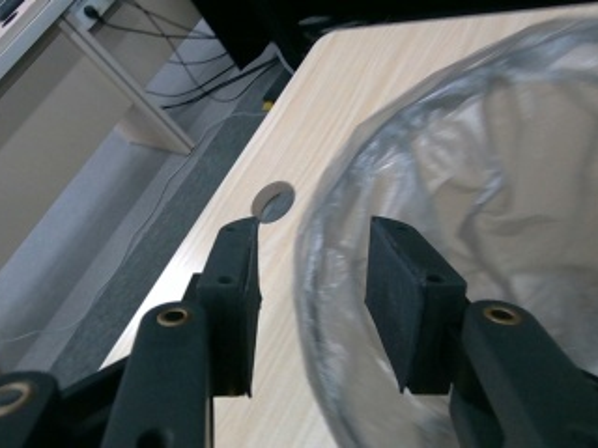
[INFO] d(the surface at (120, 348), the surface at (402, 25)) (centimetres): 45.9
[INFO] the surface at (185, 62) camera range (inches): 85.9
